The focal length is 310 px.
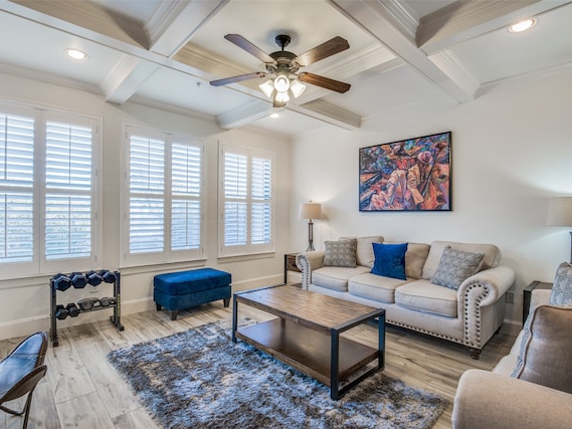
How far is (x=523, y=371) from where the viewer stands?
118 centimetres

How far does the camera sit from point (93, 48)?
9.01 ft

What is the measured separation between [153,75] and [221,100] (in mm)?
939

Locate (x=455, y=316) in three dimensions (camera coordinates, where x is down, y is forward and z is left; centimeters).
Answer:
(94, 283, -156)

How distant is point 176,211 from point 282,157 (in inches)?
90.3

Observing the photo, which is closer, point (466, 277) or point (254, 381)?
point (254, 381)

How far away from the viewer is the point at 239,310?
4.05 m

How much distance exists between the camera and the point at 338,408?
2.05 metres

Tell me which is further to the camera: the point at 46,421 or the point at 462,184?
the point at 462,184

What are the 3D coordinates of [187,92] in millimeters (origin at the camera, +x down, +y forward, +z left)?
(-1486, 3748, 1204)

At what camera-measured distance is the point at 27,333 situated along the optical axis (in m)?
3.23

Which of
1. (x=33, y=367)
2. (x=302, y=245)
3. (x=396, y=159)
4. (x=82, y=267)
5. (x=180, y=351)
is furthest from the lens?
(x=302, y=245)

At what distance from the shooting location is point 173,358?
2721 millimetres

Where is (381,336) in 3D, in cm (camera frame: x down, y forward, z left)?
(100, 252, -78)

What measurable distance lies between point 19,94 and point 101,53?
111 cm

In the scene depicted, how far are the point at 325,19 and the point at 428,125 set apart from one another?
90.3 inches

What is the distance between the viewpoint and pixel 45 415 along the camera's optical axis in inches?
77.4

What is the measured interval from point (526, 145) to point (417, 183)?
117 centimetres

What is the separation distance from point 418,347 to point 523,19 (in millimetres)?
2788

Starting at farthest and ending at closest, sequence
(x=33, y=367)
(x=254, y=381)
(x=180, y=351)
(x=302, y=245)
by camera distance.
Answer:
(x=302, y=245) → (x=180, y=351) → (x=254, y=381) → (x=33, y=367)

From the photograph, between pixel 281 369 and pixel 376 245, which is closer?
pixel 281 369

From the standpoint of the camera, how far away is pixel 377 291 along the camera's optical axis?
11.1 ft

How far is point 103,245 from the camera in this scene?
145 inches
